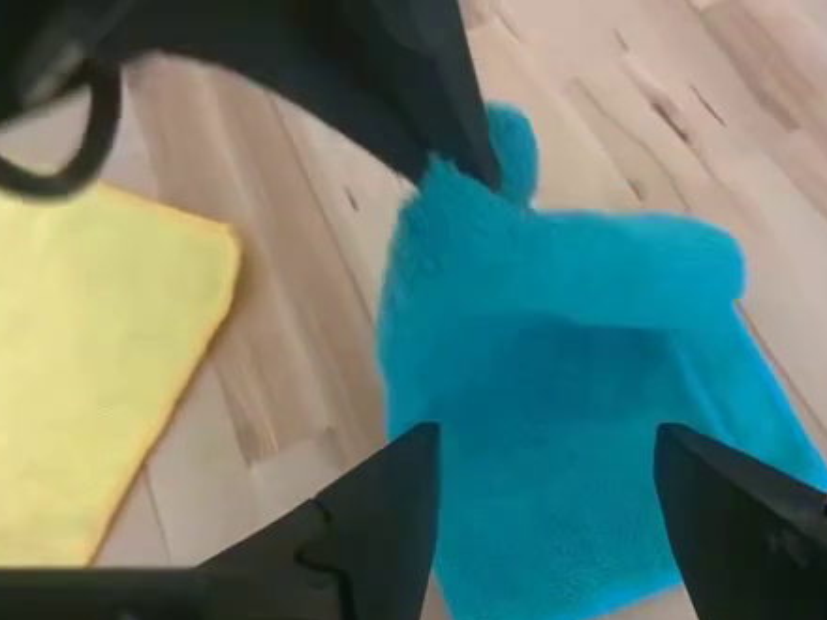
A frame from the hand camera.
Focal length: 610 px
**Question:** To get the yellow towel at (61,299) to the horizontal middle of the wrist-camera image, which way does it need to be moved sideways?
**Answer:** Right

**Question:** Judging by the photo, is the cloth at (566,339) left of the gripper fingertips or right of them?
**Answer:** Right

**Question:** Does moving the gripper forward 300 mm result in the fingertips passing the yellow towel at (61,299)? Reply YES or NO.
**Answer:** YES

